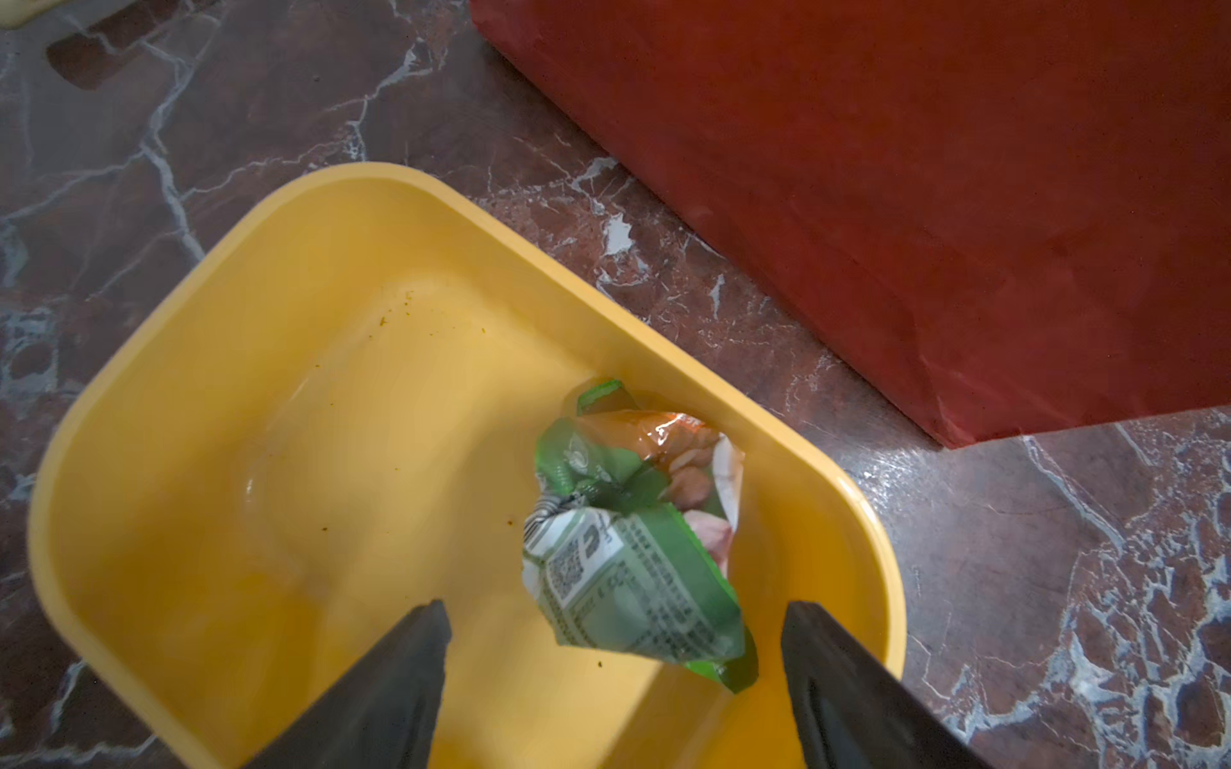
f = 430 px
open gripper how much for the green packet?
(a) 11mm
(b) 34mm
(c) 59mm
(d) 19mm
(c)
please estimate depth for the green packet
(a) 106mm
(b) 14mm
(c) 27mm
(d) 54mm
(a)
